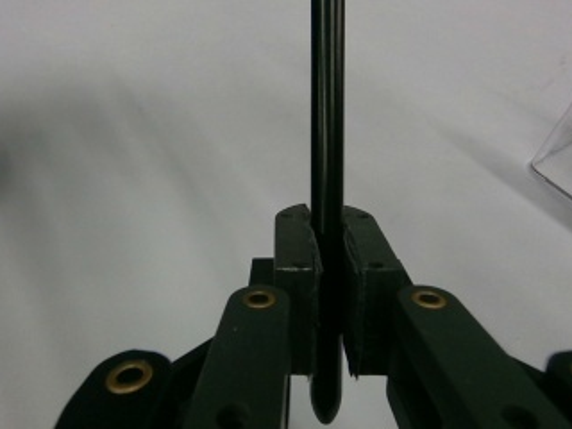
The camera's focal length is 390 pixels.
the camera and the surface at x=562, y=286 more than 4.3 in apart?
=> Yes
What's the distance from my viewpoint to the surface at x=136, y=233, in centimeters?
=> Around 18.8 cm.
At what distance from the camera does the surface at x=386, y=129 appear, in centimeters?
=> Roughly 23.5 cm from the viewpoint.
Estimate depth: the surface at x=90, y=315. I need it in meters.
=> It's about 0.162 m away.
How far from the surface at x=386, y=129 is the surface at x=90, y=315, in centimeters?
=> Roughly 18.6 cm in a straight line.
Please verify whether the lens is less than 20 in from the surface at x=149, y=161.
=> Yes
